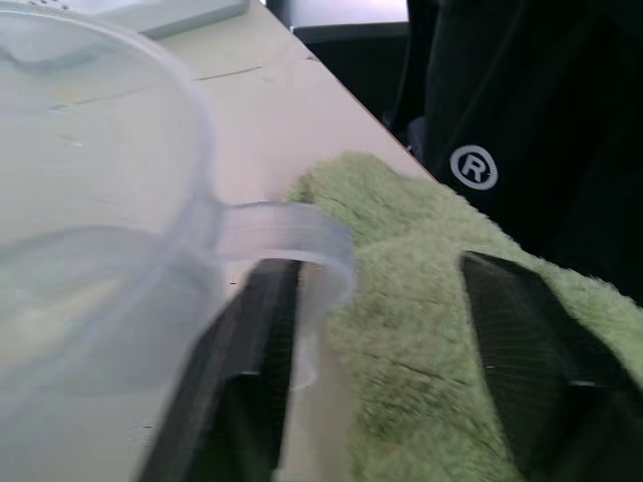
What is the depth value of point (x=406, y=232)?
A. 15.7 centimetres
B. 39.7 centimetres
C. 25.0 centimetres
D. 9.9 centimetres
A. 15.7 centimetres
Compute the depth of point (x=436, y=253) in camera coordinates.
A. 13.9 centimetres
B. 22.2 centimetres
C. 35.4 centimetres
A. 13.9 centimetres
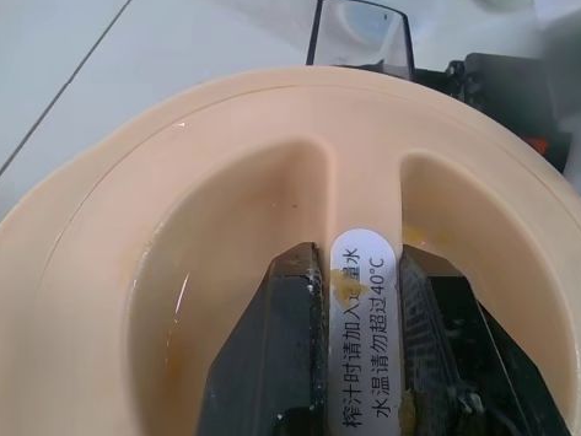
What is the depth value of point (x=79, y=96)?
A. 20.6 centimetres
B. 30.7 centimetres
B. 30.7 centimetres
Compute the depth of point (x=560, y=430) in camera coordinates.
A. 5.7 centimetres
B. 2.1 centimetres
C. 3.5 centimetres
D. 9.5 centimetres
A. 5.7 centimetres
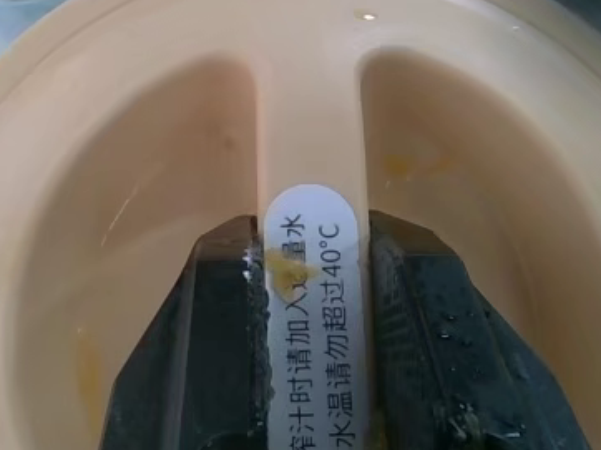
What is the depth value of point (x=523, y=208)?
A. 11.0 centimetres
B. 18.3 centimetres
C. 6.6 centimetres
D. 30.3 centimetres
A. 11.0 centimetres
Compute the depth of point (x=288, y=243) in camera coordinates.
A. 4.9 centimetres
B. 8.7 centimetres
B. 8.7 centimetres
